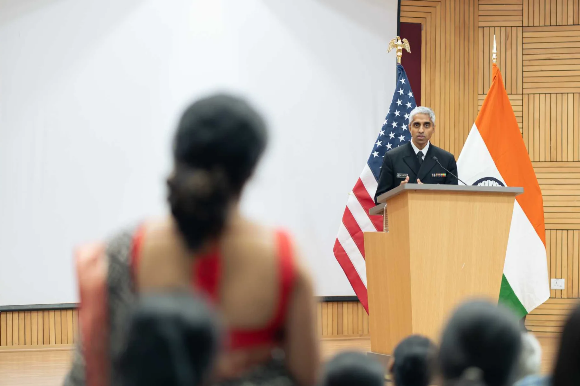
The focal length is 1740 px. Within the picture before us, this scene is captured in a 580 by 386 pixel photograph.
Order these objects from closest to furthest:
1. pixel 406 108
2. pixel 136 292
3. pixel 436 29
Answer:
1. pixel 136 292
2. pixel 406 108
3. pixel 436 29

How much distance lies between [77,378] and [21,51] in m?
10.9

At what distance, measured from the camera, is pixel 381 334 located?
926 cm

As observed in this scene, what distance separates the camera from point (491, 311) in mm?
2883

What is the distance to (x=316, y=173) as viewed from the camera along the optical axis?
47.8ft

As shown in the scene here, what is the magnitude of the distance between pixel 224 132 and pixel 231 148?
0.03m

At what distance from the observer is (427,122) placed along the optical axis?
11032 millimetres

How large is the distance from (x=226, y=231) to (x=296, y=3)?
12.0m

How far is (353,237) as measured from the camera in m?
12.8

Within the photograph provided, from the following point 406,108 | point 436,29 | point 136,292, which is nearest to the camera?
point 136,292

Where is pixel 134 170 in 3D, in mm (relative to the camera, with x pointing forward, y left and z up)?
(13931, 1248, 178)

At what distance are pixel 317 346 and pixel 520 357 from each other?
2.73ft

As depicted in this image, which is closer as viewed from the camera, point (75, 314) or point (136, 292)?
point (136, 292)

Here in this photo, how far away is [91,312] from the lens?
2883mm

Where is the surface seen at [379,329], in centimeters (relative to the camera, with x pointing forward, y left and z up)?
(932, -48, -74)

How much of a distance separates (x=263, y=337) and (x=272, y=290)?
0.09 metres

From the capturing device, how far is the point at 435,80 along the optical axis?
15.3 metres

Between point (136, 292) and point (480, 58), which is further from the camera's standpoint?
point (480, 58)

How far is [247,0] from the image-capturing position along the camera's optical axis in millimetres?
14515

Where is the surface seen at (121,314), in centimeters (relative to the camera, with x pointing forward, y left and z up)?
(286, 28, -20)

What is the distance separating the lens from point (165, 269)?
280 cm

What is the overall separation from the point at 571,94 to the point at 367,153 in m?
1.97

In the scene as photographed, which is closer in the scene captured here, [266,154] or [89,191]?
[266,154]
